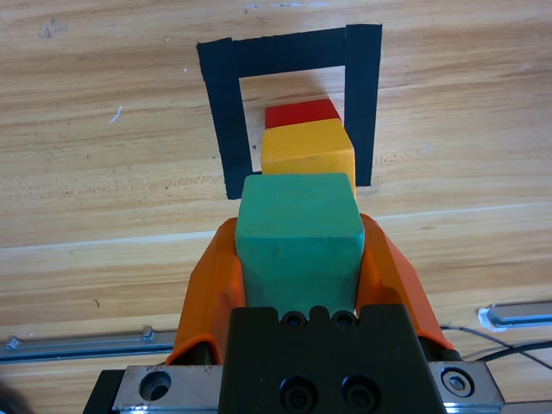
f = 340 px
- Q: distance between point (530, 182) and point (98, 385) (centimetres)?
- About 28.4 centimetres apart.
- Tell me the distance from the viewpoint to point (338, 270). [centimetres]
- The camera is 11.3 centimetres from point (338, 270).
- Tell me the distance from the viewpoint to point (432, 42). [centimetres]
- 18.9 centimetres or so.
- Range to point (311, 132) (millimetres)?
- Around 160 millimetres.
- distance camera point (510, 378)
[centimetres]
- 38.6 centimetres, roughly.
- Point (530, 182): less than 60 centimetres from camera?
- Yes
